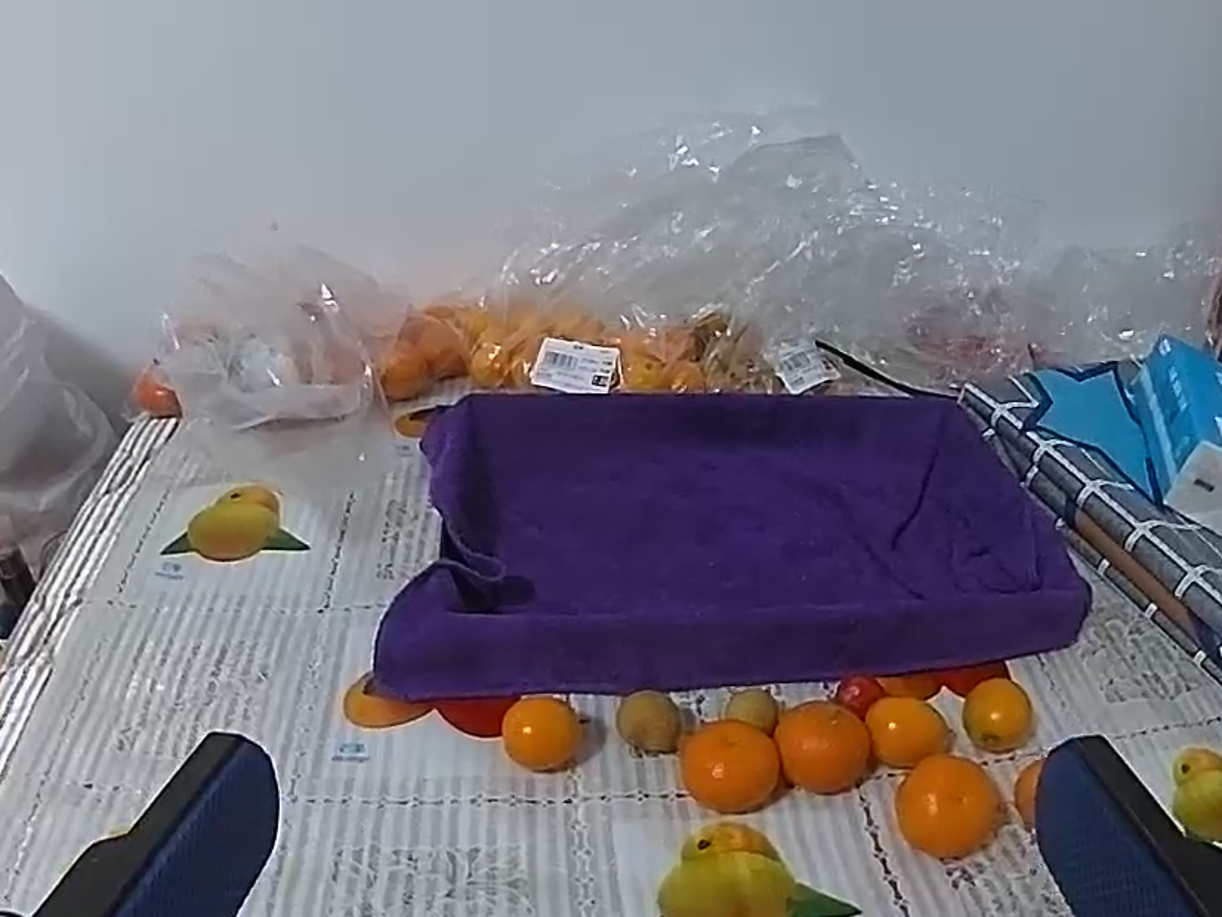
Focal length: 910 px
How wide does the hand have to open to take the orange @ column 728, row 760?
roughly 4.1 cm
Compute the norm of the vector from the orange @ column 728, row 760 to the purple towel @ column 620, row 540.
roughly 17.4 cm
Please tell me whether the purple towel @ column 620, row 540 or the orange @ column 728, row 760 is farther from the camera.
the purple towel
